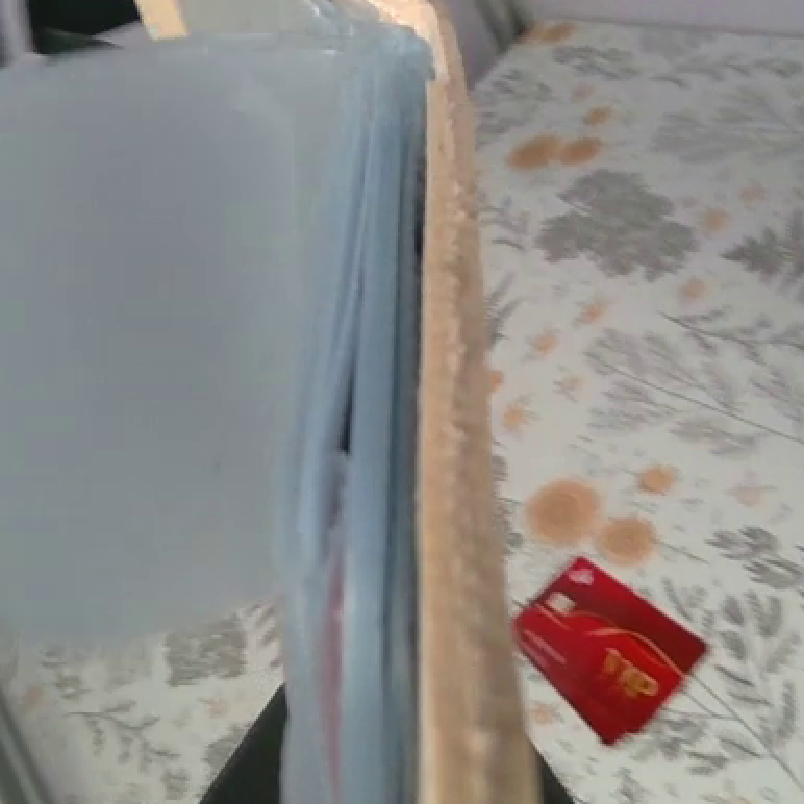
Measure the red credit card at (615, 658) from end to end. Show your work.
True size ~ 8.1 cm
Edge pixels: (539, 593), (663, 699)
Apparent size = sqrt((663 - 539)**2 + (699 - 593)**2) = 163 px
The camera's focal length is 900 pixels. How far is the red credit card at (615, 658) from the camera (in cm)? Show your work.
Distance from the camera = focal length * true size / apparent size = 900 * 8.1 / 163 = 44.7 cm
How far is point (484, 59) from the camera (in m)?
0.835
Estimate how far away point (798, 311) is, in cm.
49.5
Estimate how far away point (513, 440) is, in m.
0.538
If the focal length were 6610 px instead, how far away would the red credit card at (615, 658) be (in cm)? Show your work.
Distance from the camera = focal length * true size / apparent size = 6610 * 8.1 / 163 = 328.5 cm
